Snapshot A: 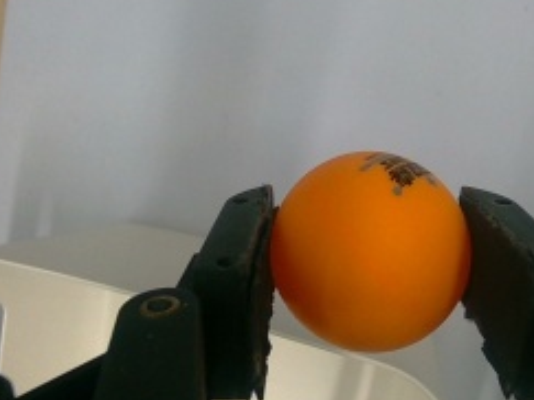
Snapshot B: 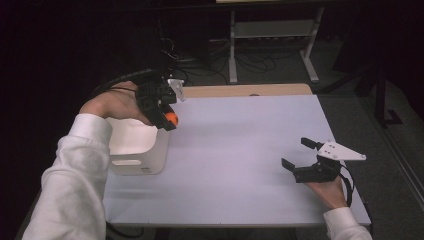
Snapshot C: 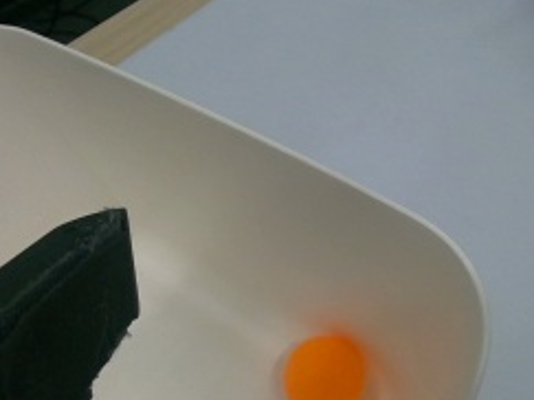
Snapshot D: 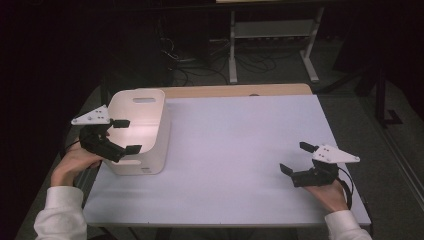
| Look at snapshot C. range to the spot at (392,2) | 0.483 m. |
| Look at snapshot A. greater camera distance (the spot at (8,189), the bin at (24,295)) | The spot at (8,189). |
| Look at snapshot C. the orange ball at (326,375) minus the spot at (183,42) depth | -0.245 m. |
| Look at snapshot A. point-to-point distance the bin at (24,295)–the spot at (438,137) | 0.278 m. |
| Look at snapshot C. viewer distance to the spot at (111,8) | 1.667 m. |
